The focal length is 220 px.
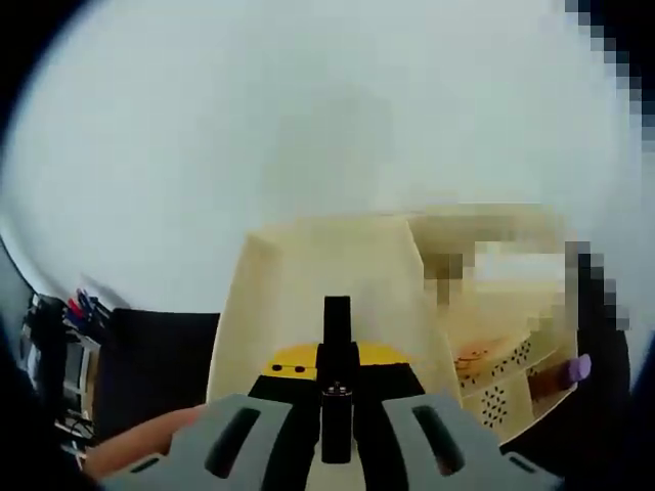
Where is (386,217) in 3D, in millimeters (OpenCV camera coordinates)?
(41, -21, 160)

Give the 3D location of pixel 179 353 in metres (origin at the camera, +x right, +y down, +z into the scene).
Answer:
(-0.227, 0.160, 0.234)

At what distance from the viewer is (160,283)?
0.218m

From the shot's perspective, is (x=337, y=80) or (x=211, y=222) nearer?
(x=337, y=80)

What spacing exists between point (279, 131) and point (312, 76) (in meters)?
0.039

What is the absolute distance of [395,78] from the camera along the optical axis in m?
0.090

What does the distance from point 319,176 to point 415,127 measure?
2.73 inches

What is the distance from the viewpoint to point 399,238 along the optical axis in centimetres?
15.0

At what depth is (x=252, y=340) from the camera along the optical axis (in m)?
0.118

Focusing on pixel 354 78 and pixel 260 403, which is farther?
pixel 354 78

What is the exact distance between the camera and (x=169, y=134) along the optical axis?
101mm

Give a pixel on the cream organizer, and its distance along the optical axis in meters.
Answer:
(328, 286), 0.140 meters

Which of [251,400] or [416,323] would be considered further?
[416,323]

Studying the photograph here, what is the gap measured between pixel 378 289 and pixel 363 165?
0.079m

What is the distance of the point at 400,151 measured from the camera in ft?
0.410

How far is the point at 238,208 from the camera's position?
0.490 ft

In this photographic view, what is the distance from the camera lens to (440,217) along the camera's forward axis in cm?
16.4

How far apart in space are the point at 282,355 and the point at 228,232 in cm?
11.7
